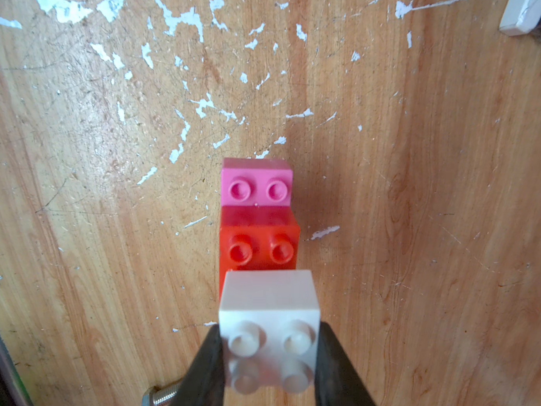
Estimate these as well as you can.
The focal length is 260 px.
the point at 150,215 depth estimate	8.5 in
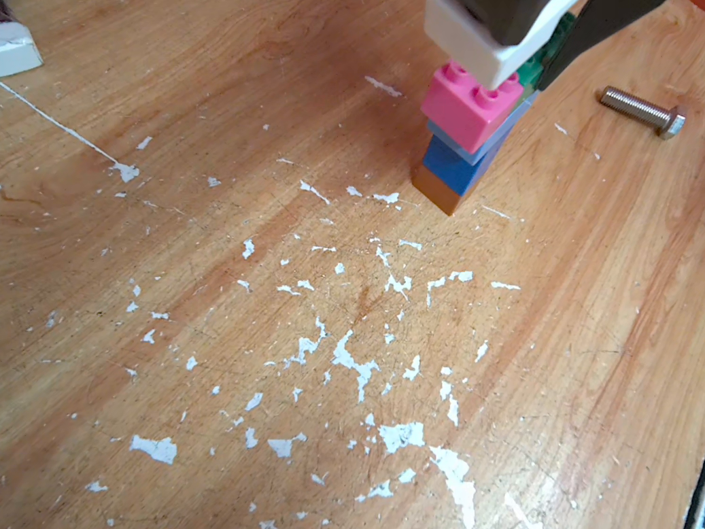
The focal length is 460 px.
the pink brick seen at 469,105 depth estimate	8.3 in
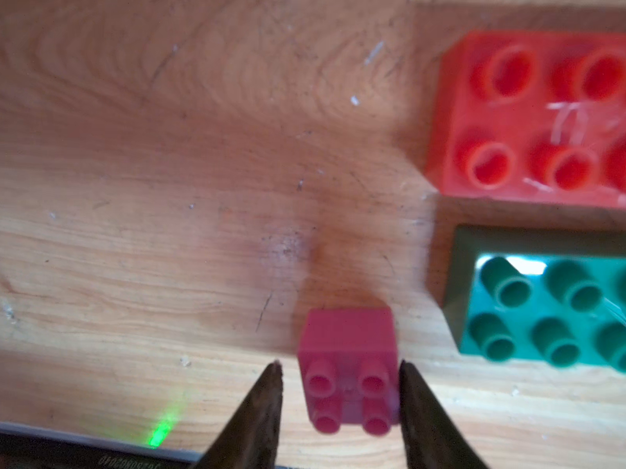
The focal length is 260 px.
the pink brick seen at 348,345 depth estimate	3.3 in
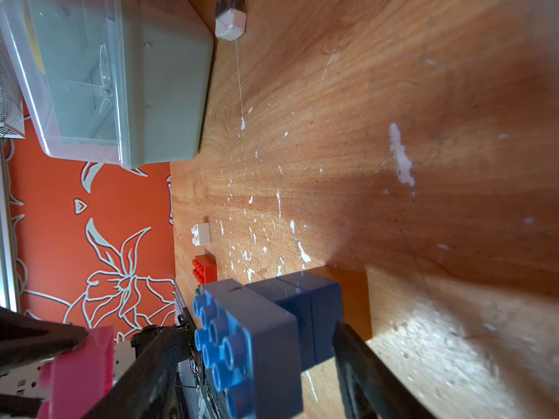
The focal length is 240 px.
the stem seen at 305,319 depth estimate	4.2 in
